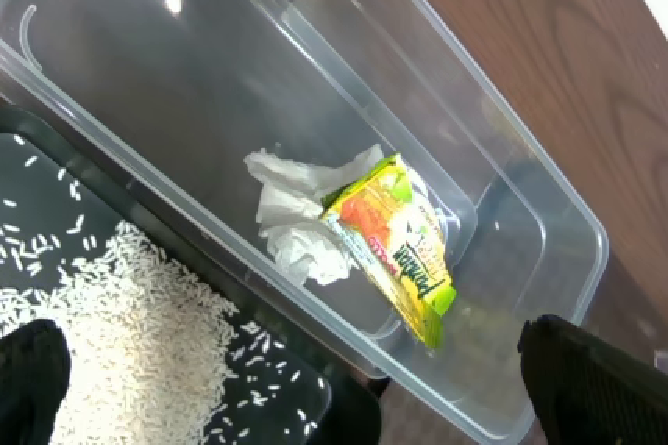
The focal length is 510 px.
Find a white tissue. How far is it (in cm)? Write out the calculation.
Location: (303, 242)
Edges: (314, 165), (319, 282)
Apparent size = √((319 - 314)² + (282 - 165)²) = 117 px
Real size ≈ 6.4 cm
Distance = focal length · real size / apparent size = 510 · 6.4 / 117 = 27.9 cm
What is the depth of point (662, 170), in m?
0.487
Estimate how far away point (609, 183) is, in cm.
44.9
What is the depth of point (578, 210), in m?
0.269
